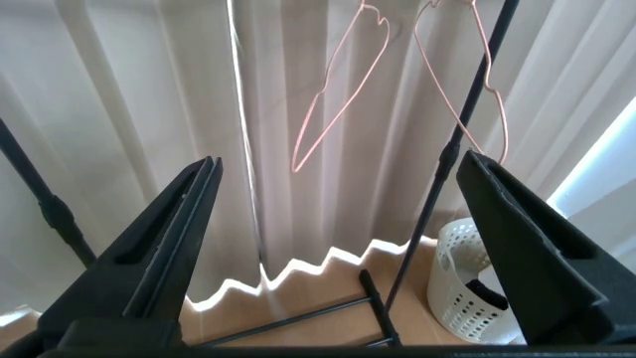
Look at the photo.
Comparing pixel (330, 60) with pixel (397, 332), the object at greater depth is pixel (397, 332).
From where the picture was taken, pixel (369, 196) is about 1.13 meters away.
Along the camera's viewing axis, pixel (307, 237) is 1.21 meters out.
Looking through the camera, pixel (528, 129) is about 1.12 meters away.
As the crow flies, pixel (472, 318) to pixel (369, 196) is 0.51 meters.
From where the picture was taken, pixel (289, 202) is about 1.06 meters away.
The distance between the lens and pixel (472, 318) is 1.03 meters.
